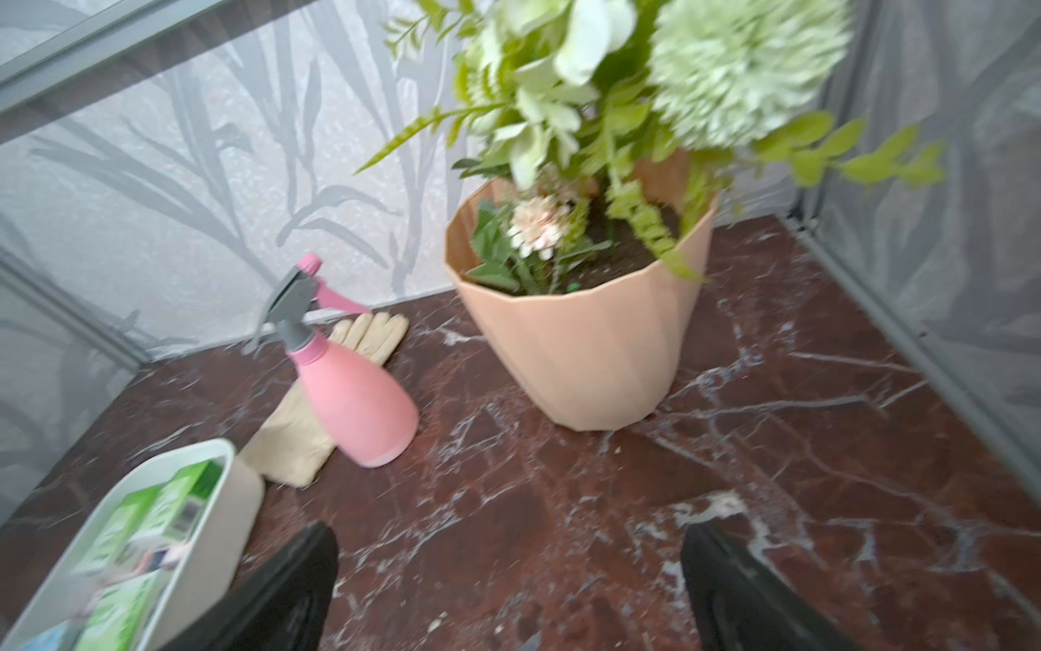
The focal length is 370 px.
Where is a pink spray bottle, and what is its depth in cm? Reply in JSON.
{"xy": [363, 408], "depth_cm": 35.5}
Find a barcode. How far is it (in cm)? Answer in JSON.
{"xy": [186, 521], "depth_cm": 34.4}
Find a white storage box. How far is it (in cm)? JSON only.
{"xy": [204, 573], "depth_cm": 33.1}
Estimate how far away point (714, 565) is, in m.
0.082
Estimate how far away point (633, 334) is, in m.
0.235
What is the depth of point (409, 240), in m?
0.567
